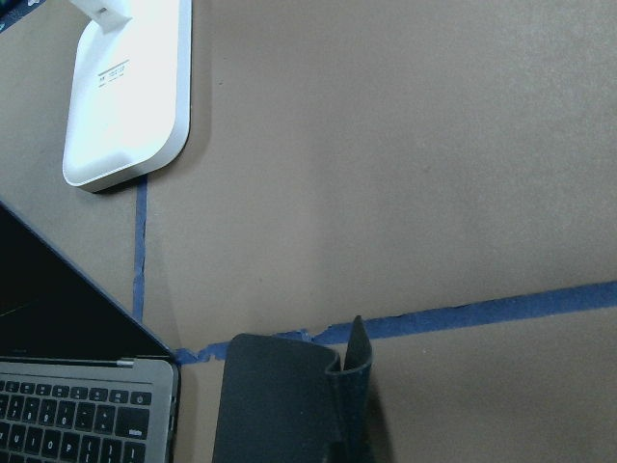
- line length the surface at column 289, row 229 to the surface at column 36, row 402 (metres): 0.22
- distance the surface at column 532, row 163 to the surface at column 65, row 435 (metres): 0.32
- the surface at column 532, row 163 distance from viewpoint (metres): 0.21
- the surface at column 219, row 342 or the surface at column 498, row 417 in front: surface at column 498, row 417
- the surface at column 488, row 177 depth (metres): 0.21
